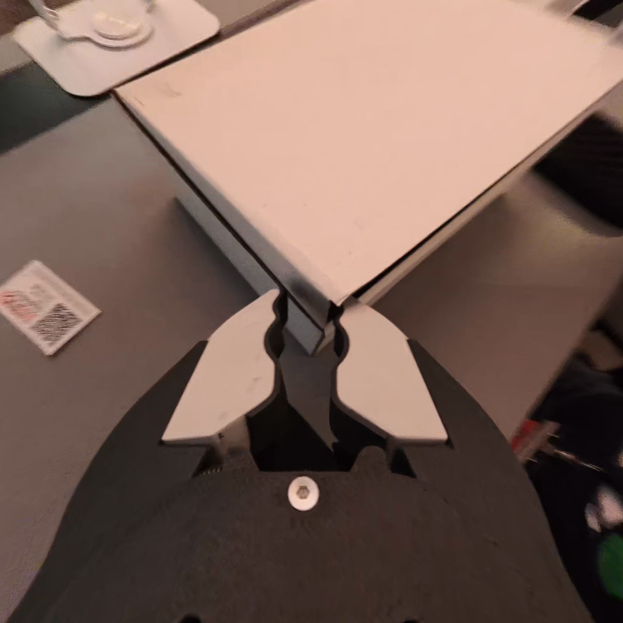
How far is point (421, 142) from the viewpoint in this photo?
14.4 cm

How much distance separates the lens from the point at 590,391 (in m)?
0.37

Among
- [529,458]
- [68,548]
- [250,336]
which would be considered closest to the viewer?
[68,548]

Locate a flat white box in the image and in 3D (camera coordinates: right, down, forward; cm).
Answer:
[337, 152], at (1.4, -8.7, 14.2)

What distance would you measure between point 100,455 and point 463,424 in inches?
3.42

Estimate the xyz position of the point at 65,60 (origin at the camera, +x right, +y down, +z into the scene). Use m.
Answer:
(-0.311, -0.318, 0.331)

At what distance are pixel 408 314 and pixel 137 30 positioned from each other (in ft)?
1.66

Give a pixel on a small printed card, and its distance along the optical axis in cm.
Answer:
(47, 306), 24.3 cm

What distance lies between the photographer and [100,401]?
222 mm

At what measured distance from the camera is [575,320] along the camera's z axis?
27.4 cm

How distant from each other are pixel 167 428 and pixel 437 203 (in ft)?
0.46

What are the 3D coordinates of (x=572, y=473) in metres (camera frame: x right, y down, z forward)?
(0.264, 0.163, 0.264)

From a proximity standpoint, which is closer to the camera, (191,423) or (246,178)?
(191,423)

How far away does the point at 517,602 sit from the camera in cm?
3.8

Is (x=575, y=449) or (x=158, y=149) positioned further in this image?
(x=575, y=449)

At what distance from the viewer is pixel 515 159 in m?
0.14

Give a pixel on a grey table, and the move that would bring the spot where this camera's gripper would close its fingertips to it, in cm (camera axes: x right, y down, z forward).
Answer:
(101, 219), offset (-21.9, -8.7, 12.9)

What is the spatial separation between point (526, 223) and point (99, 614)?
41.5 cm

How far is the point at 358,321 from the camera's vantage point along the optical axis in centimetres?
10.4

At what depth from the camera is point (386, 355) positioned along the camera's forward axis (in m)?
0.09
